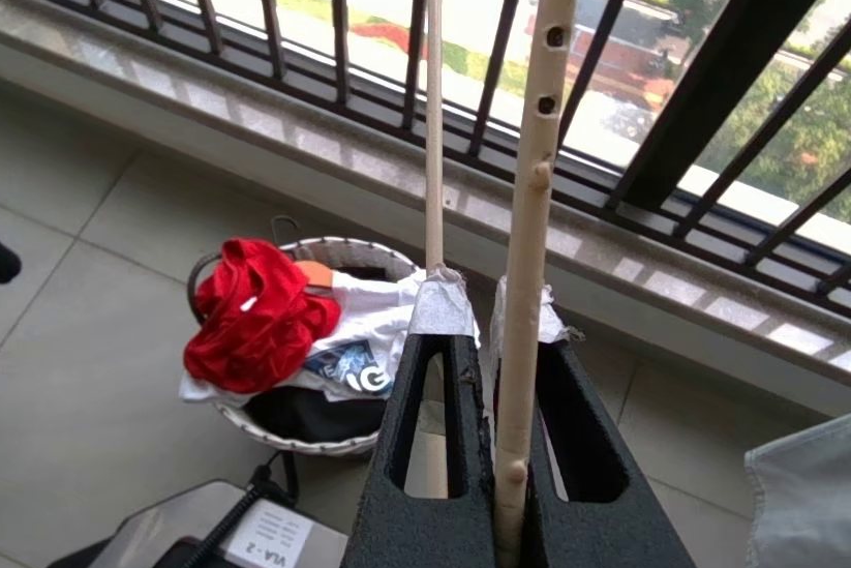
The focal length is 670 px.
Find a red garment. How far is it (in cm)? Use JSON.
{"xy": [248, 349], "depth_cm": 93.6}
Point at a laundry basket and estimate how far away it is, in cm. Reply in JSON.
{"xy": [340, 252], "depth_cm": 111.5}
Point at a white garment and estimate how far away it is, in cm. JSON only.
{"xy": [350, 369], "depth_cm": 101.0}
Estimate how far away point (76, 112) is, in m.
1.494
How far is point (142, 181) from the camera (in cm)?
148.2
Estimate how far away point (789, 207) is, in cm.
106.9
